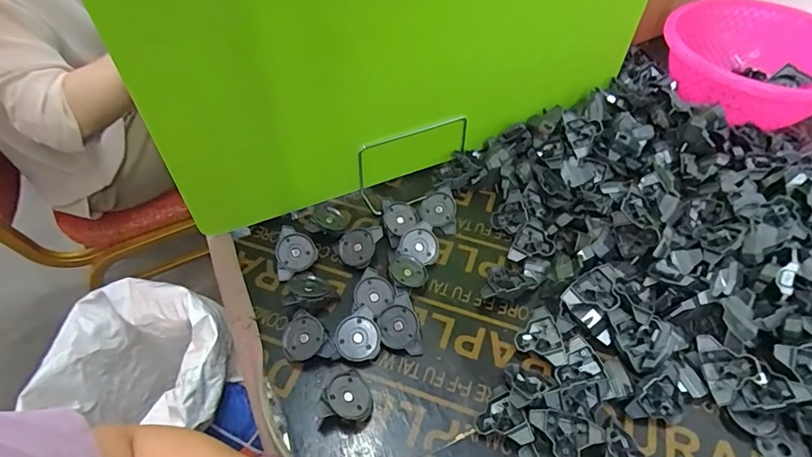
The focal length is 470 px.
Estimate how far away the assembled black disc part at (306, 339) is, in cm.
46.8
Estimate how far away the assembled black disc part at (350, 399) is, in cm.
43.8
